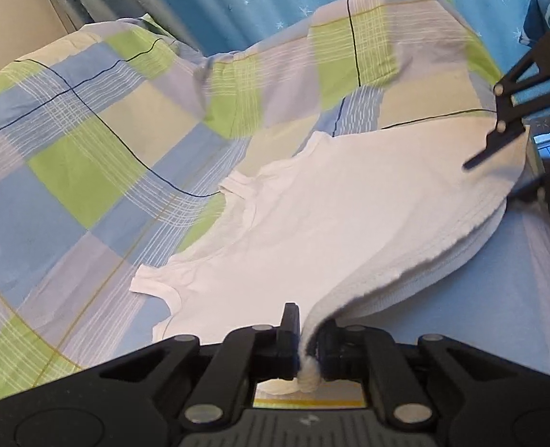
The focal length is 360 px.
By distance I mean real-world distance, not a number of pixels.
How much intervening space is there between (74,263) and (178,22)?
65.2 centimetres

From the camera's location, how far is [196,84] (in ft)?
2.315

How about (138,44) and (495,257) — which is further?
(138,44)

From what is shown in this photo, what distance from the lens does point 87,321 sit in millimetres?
402

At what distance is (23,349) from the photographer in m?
0.325

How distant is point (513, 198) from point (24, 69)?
2.401 feet

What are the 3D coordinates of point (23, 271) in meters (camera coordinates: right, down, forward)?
(-0.318, 0.059, 0.366)

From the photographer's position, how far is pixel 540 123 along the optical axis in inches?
28.84

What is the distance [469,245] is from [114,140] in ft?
1.840

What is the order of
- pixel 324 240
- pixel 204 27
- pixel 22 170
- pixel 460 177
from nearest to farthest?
pixel 460 177
pixel 324 240
pixel 22 170
pixel 204 27

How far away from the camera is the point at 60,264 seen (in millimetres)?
412

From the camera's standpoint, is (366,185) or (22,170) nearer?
(366,185)

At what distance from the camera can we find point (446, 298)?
0.212 metres

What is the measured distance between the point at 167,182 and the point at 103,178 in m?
0.118

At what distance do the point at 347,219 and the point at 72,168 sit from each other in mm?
421

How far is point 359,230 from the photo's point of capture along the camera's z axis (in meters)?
0.303

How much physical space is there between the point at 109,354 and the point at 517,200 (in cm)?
45.4

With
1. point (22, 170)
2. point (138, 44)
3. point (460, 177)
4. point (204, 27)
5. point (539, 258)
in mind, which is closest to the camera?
point (539, 258)

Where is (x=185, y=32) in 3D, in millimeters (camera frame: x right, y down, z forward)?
(-234, -474, 783)

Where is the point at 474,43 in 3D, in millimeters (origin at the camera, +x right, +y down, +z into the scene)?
(325, -303, 472)

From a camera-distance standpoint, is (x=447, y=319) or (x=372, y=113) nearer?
(x=447, y=319)

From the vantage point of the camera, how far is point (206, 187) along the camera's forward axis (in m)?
0.616

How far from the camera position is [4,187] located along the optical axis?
0.384 meters
